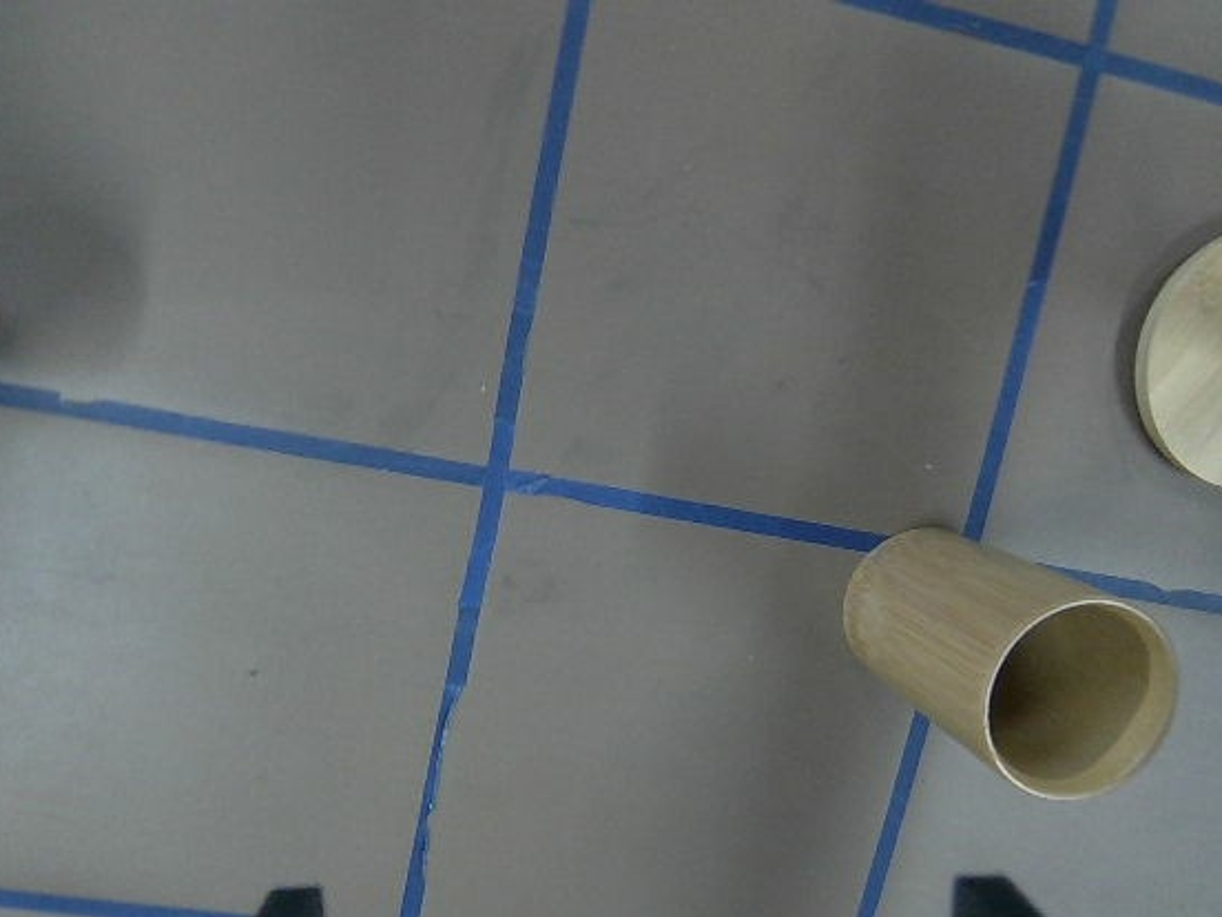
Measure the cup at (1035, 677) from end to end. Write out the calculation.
True span ≈ 14.6 cm
Edges: (850, 584), (1161, 740)
Apparent span = √((1161 − 850)² + (740 − 584)²) = 348 px
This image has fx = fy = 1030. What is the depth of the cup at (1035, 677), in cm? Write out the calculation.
Depth = focal length × true span ÷ apparent span = 1030 × 14.6 ÷ 348 = 43.2 cm
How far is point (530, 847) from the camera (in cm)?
51.6
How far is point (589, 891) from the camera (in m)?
0.526
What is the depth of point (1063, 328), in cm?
49.4
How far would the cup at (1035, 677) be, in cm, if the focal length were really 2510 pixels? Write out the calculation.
Depth = focal length × true span ÷ apparent span = 2510 × 14.6 ÷ 348 = 105.3 cm
